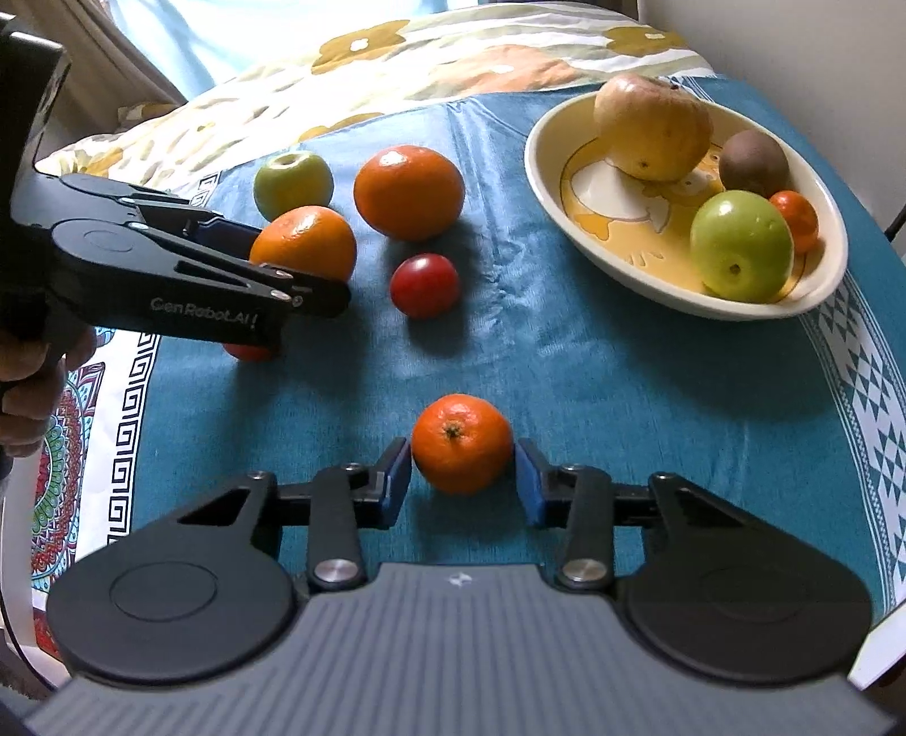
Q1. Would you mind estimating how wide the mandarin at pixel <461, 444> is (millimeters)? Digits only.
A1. 33

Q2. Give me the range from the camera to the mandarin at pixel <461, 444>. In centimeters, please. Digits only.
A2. 13.0

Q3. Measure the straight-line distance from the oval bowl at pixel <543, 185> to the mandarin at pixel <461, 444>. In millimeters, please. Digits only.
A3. 136

